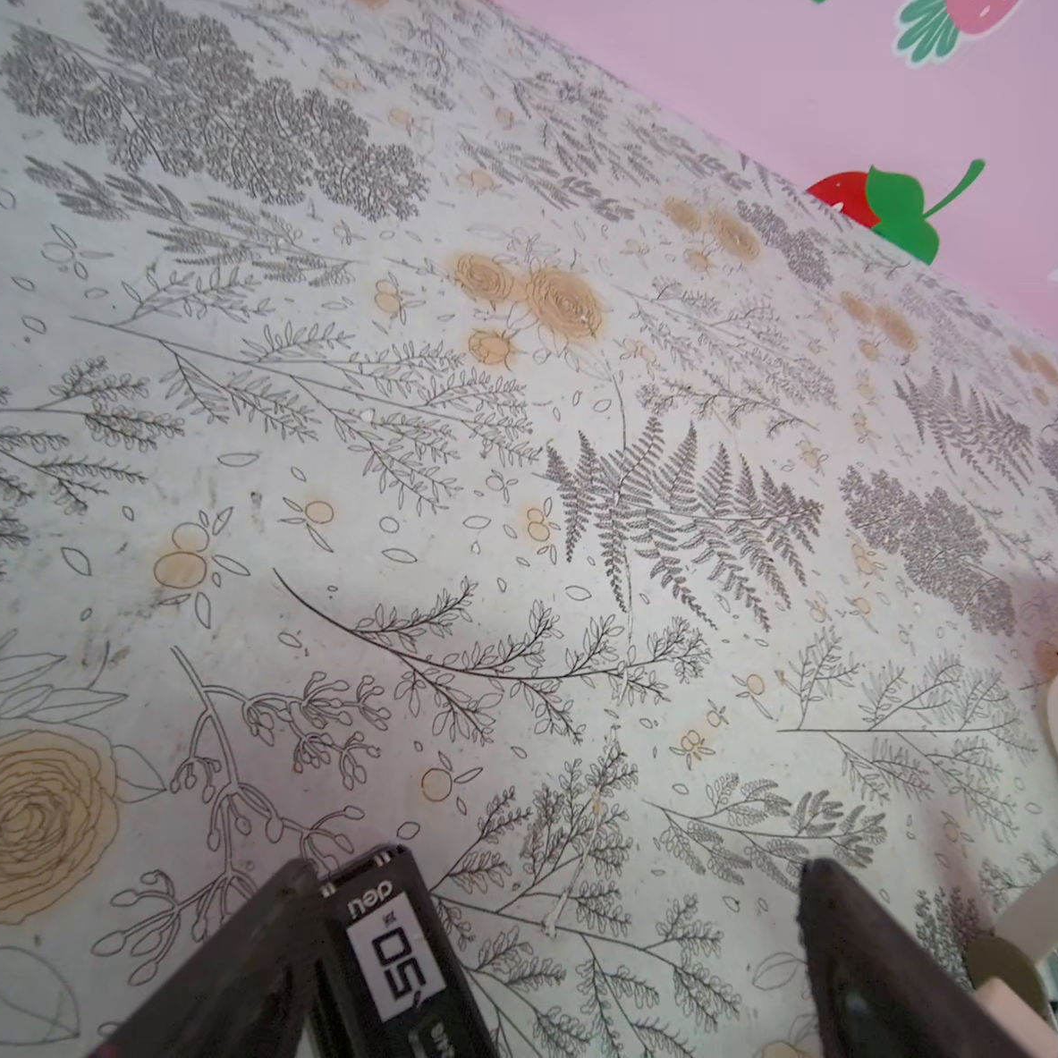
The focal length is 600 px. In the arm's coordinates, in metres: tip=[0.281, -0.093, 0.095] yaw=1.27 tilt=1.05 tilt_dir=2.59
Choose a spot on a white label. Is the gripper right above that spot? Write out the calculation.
White label: at (395, 959)
Where the gripper would land: (425, 910)
Error right in the picture ≈ -0.014 m
Error up in the picture ≈ -0.009 m
Picture right, in the arm's axes = (cos(yaw), sin(yaw)) = (cos(1.27), sin(1.27)) = (0.296, 0.955)
Picture up, in the arm's axes = (-sin(yaw), cos(yaw)) = (-0.955, 0.296)
Move = error right × picture right + error up × picture up = -0.014 × (0.296, 0.955) + (-0.009) × (-0.955, 0.296) = (0.004, -0.016) m
New position = tip + move = (0.281, -0.093) + (0.004, -0.016) = (0.285, -0.109) m
Distance to move = √(0.004² + (-0.016)²) = 0.016 m
Lined up (within 0.02 m)? 0.016 < 0.02, so yes
